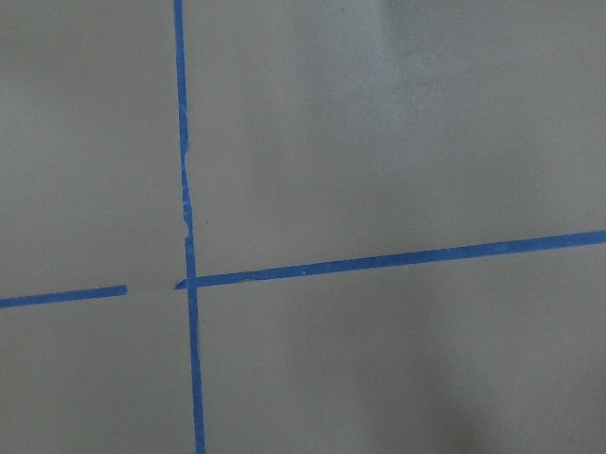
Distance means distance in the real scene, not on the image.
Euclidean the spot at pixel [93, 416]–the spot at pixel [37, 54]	0.408 meters.
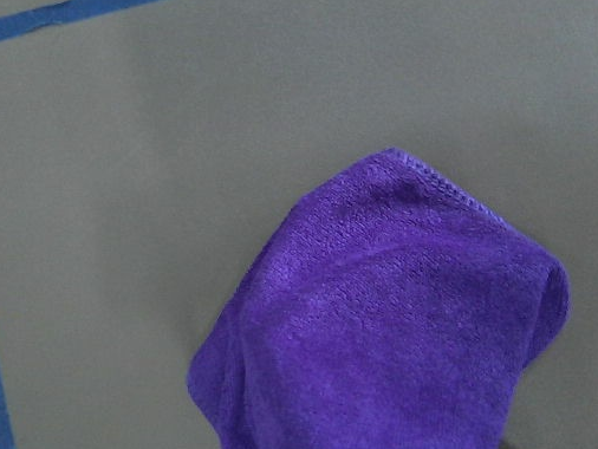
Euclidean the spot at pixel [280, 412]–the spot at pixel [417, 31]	0.150 meters.
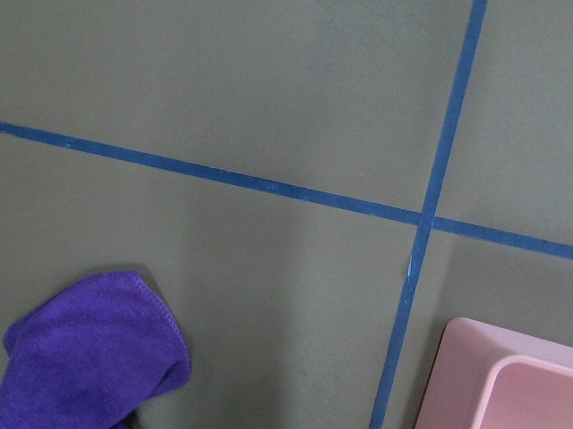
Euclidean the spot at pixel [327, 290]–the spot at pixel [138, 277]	0.147 meters.
